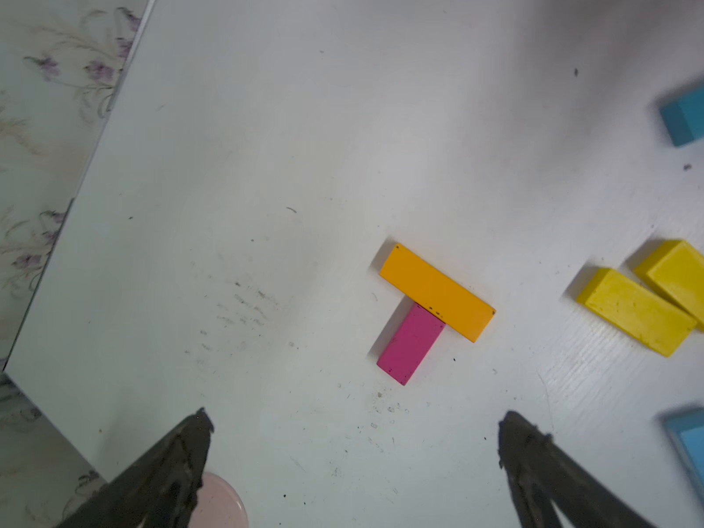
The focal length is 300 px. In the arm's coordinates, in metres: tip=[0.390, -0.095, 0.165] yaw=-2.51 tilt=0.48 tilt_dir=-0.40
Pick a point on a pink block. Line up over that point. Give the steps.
Pink block: at (421, 327)
Where the gripper would land: (404, 309)
Error right in the picture ≈ 0.015 m
Error up in the picture ≈ -0.010 m
Picture right, in the arm's axes = (cos(yaw), sin(yaw)) = (cos(-2.51), sin(-2.51)) = (-0.807, -0.590)
Picture up, in the arm's axes = (-sin(yaw), cos(yaw)) = (0.590, -0.807)
Move = error right × picture right + error up × picture up = 0.015 × (-0.807, -0.590) + (-0.010) × (0.590, -0.807) = (-0.018, -0.001) m
New position = tip + move = (0.390, -0.095) + (-0.018, -0.001) = (0.372, -0.096) m
Length of the move = √((-0.018)² + (-0.001)²) = 0.018 m
Lined up before the move (within 0.02 m)? 0.018 < 0.02, so yes
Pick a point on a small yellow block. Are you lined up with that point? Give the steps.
Small yellow block: at (629, 306)
Where the gripper would land: (404, 309)
Error right in the picture ≈ 0.156 m
Error up in the picture ≈ 0.011 m
Picture right, in the arm's axes = (cos(yaw), sin(yaw)) = (cos(-2.51), sin(-2.51)) = (-0.807, -0.590)
Picture up, in the arm's axes = (-sin(yaw), cos(yaw)) = (0.590, -0.807)
Move = error right × picture right + error up × picture up = 0.156 × (-0.807, -0.590) + 0.011 × (0.590, -0.807) = (-0.119, -0.101) m
New position = tip + move = (0.390, -0.095) + (-0.119, -0.101) = (0.271, -0.196) m
Length of the move = √((-0.119)² + (-0.101)²) = 0.156 m
Lined up (within 0.02 m)? 0.156 ≥ 0.02, so no
